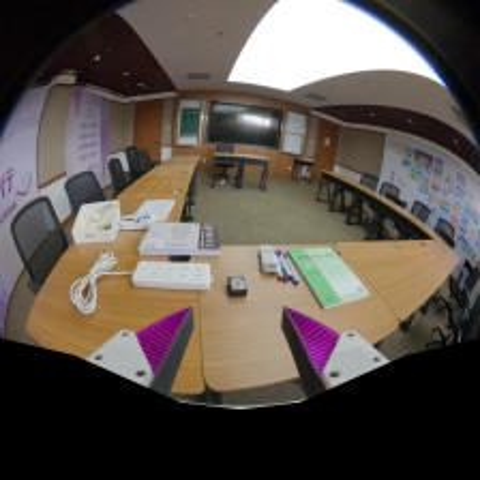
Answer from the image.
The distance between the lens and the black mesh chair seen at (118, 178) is one hundred sixty-six centimetres.
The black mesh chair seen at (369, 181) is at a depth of three hundred fifty-four centimetres.
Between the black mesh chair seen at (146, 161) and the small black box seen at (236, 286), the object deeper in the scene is the black mesh chair.
